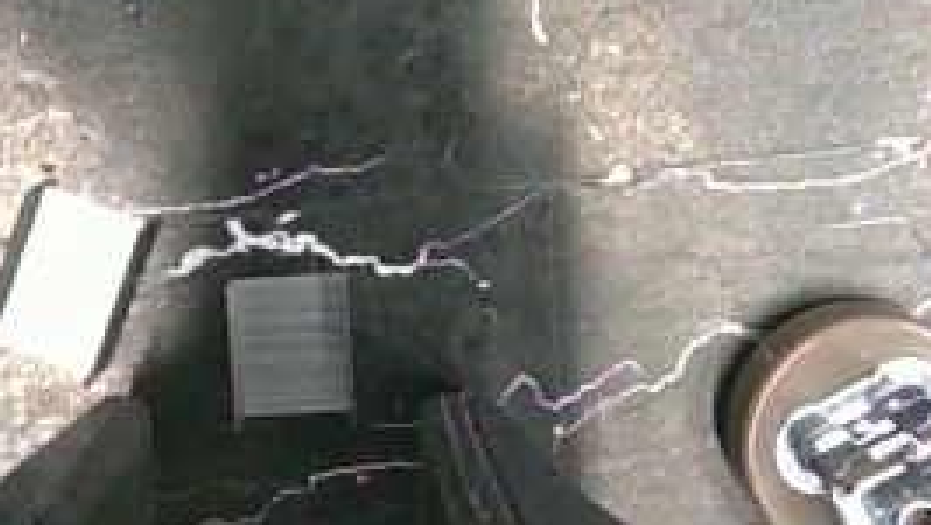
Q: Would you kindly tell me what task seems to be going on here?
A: The gripper seems to be positioned to pick up the grey ribbed block in front of its open fingers.
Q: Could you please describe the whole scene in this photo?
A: A dark, marble-like surface with white veins is seen from above, with bright patches of light and broad shadows across it. A bright white block is at the left, a grey ribbed rectangular object sits near the dark gripper fingers, and a round brown object with a black and white pattern on top is at the lower right.
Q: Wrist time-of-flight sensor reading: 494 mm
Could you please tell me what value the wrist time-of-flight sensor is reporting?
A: The wrist time-of-flight sensor is reporting 494 mm.
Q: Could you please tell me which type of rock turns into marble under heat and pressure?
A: Limestone turns into marble under heat and pressure.
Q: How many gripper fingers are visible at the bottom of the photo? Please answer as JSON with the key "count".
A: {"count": 2}
